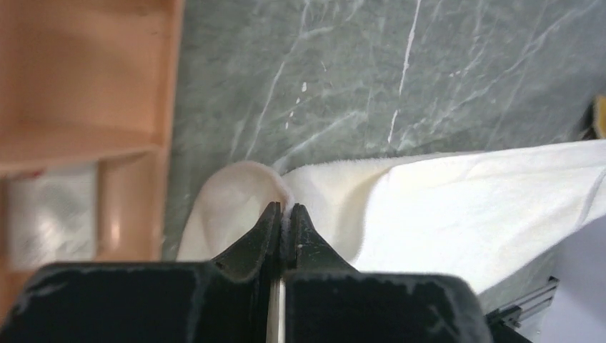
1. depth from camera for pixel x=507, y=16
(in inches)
Its depth is about 12.9 in.
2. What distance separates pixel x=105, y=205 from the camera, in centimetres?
The camera is 14.9 cm from pixel x=105, y=205.
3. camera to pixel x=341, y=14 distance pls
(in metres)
That's 0.223 m.
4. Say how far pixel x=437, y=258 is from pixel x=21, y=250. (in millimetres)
About 392 mm, straight-line.
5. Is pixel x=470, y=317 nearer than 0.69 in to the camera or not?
no
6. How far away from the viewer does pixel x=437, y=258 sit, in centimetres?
Roughly 38.4 cm.
